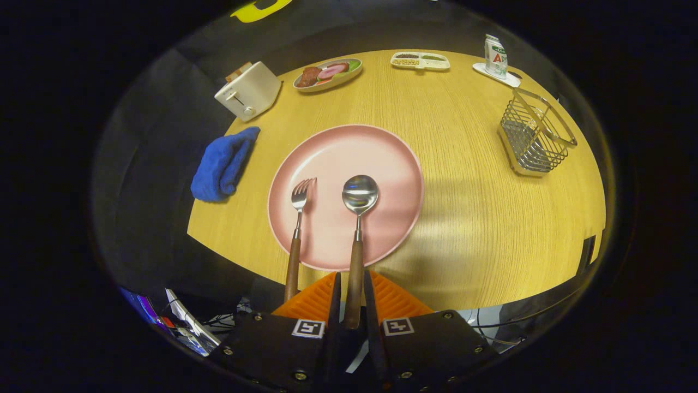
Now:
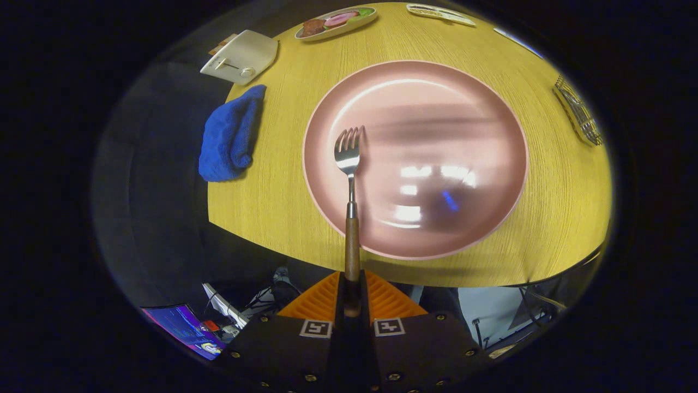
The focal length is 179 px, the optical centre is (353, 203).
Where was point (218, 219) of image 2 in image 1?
[196, 232]
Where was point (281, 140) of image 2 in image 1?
[260, 178]
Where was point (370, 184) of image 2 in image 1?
[315, 220]
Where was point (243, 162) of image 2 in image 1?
[228, 190]
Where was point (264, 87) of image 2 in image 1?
[258, 130]
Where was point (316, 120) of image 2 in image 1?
[284, 168]
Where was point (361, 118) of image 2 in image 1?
[316, 170]
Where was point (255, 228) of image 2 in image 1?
[225, 245]
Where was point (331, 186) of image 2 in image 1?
[285, 217]
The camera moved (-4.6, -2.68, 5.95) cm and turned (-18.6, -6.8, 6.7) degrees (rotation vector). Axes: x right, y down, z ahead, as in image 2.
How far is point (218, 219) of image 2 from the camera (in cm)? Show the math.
Same point in image 1: (196, 232)
Lens distortion: too large to triangulate
Depth by eye ≈ 34.6 cm
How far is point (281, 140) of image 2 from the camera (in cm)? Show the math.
Same point in image 1: (260, 178)
Lens distortion: too large to triangulate
Depth by eye ≈ 23.4 cm
